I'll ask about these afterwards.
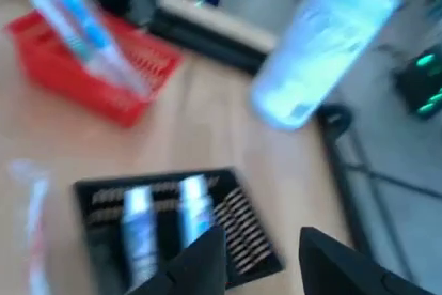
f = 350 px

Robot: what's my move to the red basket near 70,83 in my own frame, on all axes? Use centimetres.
18.0 cm to the left, 2.5 cm up, 27.6 cm forward
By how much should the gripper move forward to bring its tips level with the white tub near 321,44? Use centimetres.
37.5 cm
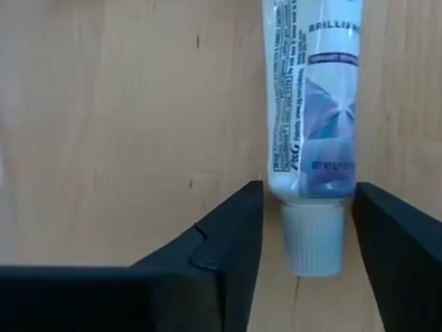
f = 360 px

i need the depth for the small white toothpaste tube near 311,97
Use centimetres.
8.1 cm
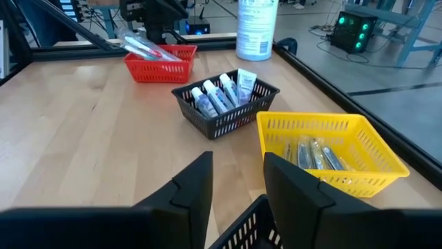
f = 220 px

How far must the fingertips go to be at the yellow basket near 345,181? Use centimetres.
19.1 cm
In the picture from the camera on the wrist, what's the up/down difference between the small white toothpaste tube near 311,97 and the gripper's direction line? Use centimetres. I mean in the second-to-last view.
3.5 cm up
